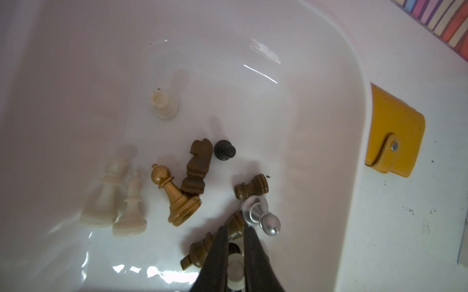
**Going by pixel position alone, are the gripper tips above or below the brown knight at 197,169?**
below

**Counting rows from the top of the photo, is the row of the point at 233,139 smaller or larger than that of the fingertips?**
smaller

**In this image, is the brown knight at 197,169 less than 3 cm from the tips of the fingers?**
no

